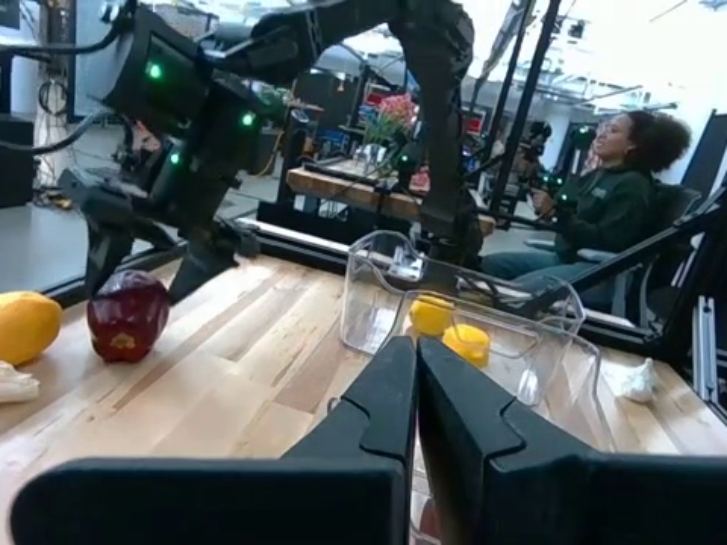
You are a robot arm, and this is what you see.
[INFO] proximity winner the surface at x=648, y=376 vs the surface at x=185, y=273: surface at x=185, y=273
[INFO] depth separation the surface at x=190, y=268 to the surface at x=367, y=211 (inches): 53.9
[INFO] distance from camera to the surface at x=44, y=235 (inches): 117.8
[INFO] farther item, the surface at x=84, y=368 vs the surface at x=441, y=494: surface at x=84, y=368
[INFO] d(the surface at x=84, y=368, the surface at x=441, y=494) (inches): 16.0
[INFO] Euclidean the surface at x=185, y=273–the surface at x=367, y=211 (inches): 55.1
